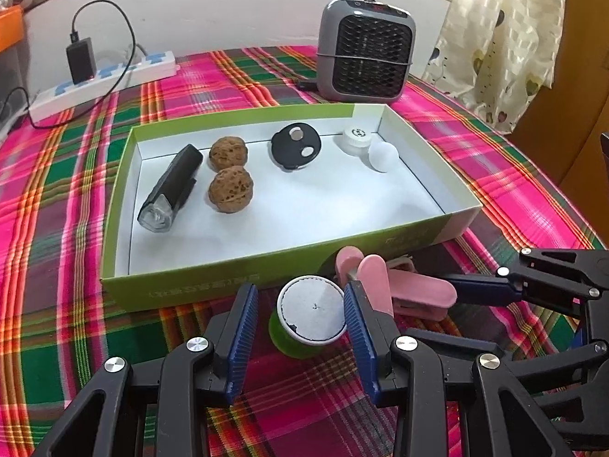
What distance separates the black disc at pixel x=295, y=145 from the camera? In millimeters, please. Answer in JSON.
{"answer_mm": 222}
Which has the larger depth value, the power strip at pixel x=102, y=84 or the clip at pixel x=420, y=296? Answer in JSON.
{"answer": "power strip"}
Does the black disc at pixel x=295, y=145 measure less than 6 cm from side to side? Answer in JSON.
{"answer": true}
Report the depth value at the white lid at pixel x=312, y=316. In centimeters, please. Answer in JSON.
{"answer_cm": 11.8}
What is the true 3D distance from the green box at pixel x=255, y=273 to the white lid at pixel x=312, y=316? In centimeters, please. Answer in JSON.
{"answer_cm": 3.8}
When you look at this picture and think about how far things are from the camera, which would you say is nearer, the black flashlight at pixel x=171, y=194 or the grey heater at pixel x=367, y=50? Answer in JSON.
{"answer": "black flashlight"}
